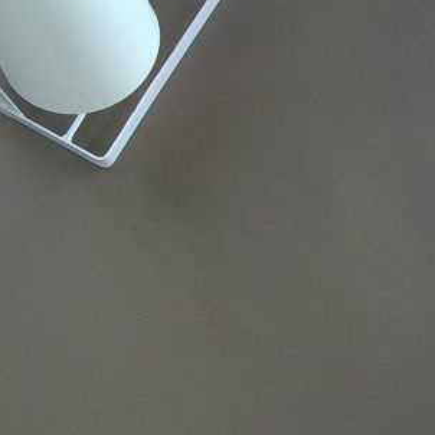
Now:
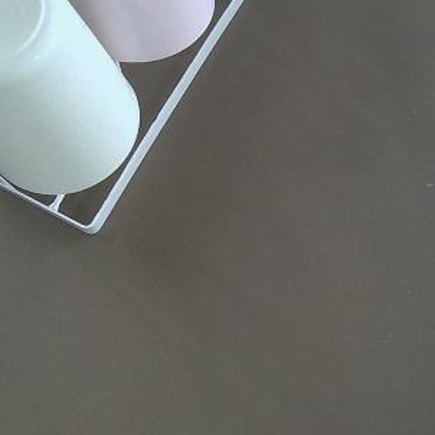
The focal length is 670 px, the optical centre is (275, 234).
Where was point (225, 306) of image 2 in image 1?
[240, 242]
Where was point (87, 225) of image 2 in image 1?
[100, 157]
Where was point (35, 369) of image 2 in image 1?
[46, 300]
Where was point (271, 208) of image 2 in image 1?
[289, 145]
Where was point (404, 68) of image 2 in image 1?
[427, 8]
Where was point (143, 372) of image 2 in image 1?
[155, 306]
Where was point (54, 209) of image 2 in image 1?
[67, 139]
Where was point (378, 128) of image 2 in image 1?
[399, 69]
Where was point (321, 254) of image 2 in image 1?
[339, 193]
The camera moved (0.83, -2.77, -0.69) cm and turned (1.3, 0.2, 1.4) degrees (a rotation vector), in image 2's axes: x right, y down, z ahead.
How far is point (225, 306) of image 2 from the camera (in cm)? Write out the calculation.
Match in image 1: (240, 242)
Lens distortion: small
Corrected for the turn = (240, 242) rotated by (-1.3, -0.2, -1.4) degrees = (238, 258)
Disparity in y = 258 - 306 = -48 px
Pixels from centre = 258 - 234 = 24 px
Depth = (focal length * move down - pixels from centre * move ahead) / disparity = (670 * (-2.77) - 24 * (-0.69)) / (-48) = (-1855.9 - (-16.56)) / (-48) = -1839.34 / (-48) = 38.3 cm
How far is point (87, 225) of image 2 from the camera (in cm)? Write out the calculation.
Match in image 1: (100, 157)
Lens distortion: small
Corrected for the turn = (100, 157) rotated by (-1.3, -0.2, -1.4) degrees = (96, 177)
Disparity in y = 177 - 225 = -48 px
Pixels from centre = 177 - 234 = -57 px
Depth = (focal length * move down - pixels from centre * move ahead) / disparity = (670 * (-2.77) - (-57) * (-0.69)) / (-48) = (-1855.9 - 39.33) / (-48) = -1895.23 / (-48) = 39.5 cm
